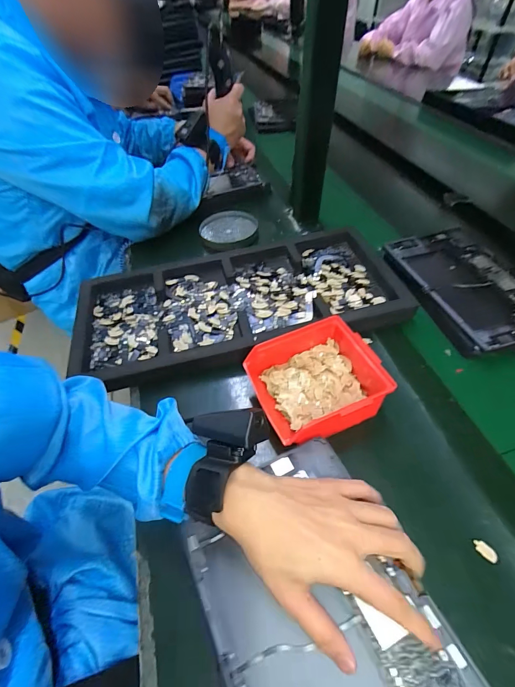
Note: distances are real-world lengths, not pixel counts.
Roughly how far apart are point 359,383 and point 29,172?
58.7cm

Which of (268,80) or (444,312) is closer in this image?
(444,312)

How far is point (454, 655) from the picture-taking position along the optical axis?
241 mm

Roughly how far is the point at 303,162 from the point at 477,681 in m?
0.640

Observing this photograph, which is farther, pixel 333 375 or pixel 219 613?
pixel 333 375

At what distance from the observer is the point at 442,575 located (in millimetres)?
299

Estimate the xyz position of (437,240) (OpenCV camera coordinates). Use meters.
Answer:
(0.314, -0.179, 0.575)

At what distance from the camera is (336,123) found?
40.86 inches

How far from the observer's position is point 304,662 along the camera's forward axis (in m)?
0.244

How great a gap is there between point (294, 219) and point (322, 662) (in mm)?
659

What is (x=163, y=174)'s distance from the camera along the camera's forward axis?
0.597 meters

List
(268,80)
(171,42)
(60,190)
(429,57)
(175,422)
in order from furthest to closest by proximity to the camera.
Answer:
1. (268,80)
2. (429,57)
3. (171,42)
4. (60,190)
5. (175,422)

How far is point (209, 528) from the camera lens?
302 millimetres

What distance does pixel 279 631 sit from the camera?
25.5cm

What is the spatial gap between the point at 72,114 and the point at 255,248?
1.126 ft

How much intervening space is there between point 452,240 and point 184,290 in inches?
18.42

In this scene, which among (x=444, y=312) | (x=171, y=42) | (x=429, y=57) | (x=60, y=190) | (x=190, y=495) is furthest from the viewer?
(x=429, y=57)

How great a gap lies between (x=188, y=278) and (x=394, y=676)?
52.3 centimetres

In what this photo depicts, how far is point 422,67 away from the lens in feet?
4.630

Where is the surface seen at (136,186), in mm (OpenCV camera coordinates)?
(-203, -262, 544)

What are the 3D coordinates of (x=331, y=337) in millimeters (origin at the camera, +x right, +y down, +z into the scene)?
(98, -8, 430)

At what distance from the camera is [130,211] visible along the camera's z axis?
0.565 m

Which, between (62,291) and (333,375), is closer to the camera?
(333,375)
